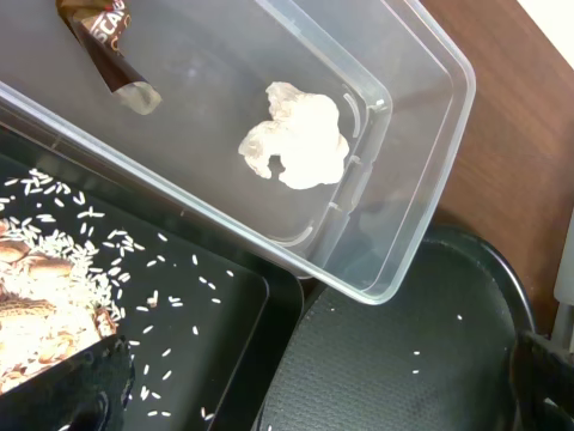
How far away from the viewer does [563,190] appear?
0.498 metres

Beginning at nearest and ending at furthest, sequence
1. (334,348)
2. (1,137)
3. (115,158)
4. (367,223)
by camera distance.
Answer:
(115,158)
(1,137)
(367,223)
(334,348)

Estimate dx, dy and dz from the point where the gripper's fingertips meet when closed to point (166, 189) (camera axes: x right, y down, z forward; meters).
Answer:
(-0.060, -0.045, 0.081)

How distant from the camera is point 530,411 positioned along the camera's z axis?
81mm

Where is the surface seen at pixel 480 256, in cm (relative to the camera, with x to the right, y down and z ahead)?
(20.9, 4.5, 40.2)

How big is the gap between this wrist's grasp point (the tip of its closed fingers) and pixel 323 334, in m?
0.243

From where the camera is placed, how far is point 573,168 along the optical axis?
1.672 ft

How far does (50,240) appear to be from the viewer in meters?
0.246

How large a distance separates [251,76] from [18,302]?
0.211 metres

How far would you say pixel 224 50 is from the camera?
0.957ft

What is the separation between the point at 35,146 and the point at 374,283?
0.219 metres

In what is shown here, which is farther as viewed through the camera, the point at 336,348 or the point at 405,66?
the point at 336,348

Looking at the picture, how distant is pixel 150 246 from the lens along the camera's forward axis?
0.887 ft

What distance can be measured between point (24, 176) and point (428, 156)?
0.254 m

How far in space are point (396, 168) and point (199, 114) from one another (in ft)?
0.497

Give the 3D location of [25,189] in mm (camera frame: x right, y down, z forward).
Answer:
(-153, -15, 242)

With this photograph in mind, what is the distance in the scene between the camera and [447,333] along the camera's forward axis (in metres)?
0.390

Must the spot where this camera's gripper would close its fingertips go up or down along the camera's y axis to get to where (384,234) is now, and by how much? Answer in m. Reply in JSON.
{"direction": "up", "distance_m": 0.021}

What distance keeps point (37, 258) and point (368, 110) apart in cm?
27.2

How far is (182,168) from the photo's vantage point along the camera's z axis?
27.9 cm

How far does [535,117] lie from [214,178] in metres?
0.427

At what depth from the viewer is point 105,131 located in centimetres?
26.0

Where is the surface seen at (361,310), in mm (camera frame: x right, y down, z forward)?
(68, 86, 345)

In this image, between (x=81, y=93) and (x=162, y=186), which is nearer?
(x=162, y=186)

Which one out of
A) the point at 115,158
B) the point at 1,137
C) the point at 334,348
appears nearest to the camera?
the point at 115,158

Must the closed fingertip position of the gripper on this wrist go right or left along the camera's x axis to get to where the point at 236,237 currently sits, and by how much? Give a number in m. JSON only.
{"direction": "left", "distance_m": 0.034}

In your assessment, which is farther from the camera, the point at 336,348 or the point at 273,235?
the point at 336,348
